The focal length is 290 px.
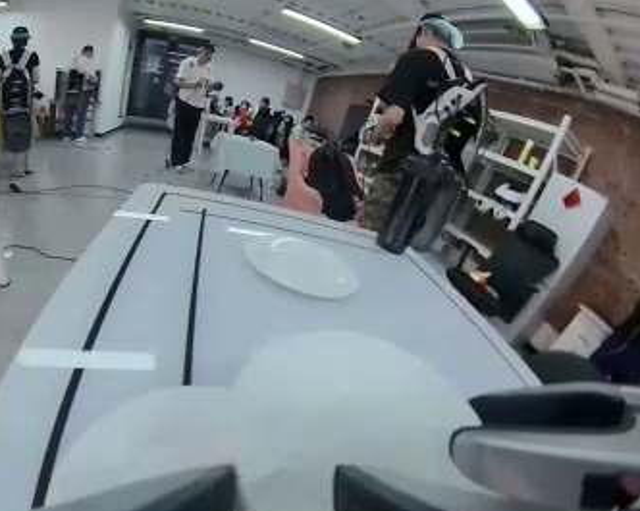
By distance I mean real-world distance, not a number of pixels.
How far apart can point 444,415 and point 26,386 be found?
0.827 ft

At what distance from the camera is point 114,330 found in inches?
7.24

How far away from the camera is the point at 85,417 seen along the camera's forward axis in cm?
11.8

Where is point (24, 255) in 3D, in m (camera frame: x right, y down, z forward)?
(-1.777, -0.105, 1.275)

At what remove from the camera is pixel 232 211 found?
50.1cm

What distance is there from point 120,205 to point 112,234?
8.187ft

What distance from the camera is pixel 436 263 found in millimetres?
3334

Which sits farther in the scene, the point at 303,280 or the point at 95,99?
the point at 95,99

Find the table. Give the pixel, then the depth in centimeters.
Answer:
[193,294], 26.0 centimeters

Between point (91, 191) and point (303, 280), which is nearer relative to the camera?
point (303, 280)

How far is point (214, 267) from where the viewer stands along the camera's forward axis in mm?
316

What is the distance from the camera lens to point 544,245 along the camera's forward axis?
83.44 inches

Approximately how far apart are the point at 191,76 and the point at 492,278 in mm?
3910

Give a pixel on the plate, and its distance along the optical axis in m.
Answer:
[361, 400], 0.128 m

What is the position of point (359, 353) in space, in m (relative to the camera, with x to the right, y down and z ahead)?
(0.021, 0.050, 0.144)

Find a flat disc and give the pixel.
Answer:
(128, 440)

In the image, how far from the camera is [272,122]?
5592mm

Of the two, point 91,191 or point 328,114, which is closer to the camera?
point 91,191

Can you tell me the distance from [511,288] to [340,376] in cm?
241.4

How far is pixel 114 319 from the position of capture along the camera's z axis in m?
0.19
